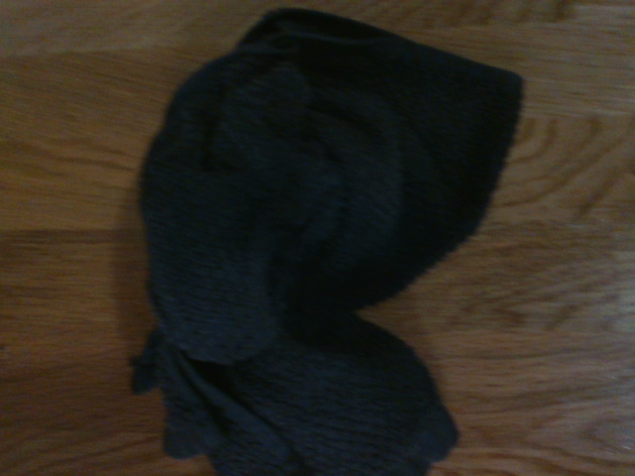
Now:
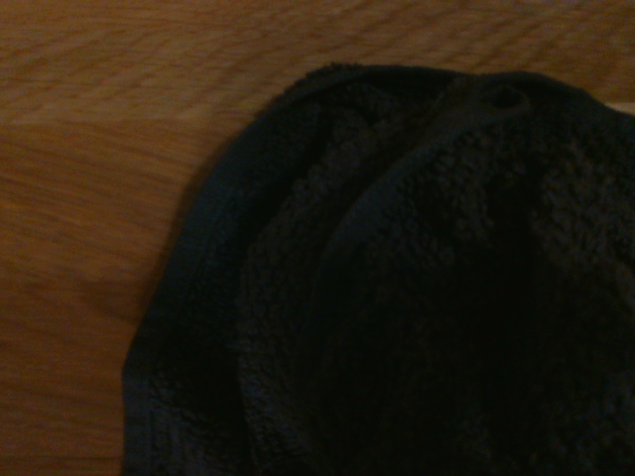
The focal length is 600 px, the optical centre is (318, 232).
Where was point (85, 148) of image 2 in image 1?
[178, 61]
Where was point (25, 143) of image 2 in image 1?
[143, 59]
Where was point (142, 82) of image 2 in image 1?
[211, 23]
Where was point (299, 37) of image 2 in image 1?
out of view
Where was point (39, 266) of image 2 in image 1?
[151, 127]
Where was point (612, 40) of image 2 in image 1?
out of view
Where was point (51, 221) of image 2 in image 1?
[158, 103]
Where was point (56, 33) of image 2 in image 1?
out of view
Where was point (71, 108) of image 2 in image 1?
[170, 39]
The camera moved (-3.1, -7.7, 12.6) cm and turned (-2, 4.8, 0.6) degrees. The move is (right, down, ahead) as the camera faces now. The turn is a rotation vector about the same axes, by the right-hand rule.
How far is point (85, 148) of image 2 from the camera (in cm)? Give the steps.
Same point in image 1: (178, 61)
Lens distortion: small
With the camera's turn undone = (178, 61) rotated by (2, -4.8, -0.6) degrees = (120, 36)
Shift in y = 36 - 148 = -112 px
Pixels from centre = 36 - 232 = -196 px
Depth = (focal length × move down - pixels from centre × move ahead) / shift = (600 × (-7.7) - (-196) × 12.6) / (-112) = (-4620 - (-2469.6)) / (-112) = -2150.4 / (-112) = 19.2 cm
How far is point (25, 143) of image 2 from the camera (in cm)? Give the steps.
Same point in image 1: (143, 59)
Lens distortion: small
With the camera's turn undone = (143, 59) rotated by (2, -4.8, -0.6) degrees = (83, 33)
Shift in y = 33 - 143 = -110 px
Pixels from centre = 33 - 232 = -199 px
Depth = (focal length × move down - pixels from centre × move ahead) / shift = (600 × (-7.7) - (-199) × 12.6) / (-110) = (-4620 - (-2507.4)) / (-110) = -2112.6 / (-110) = 19.2 cm
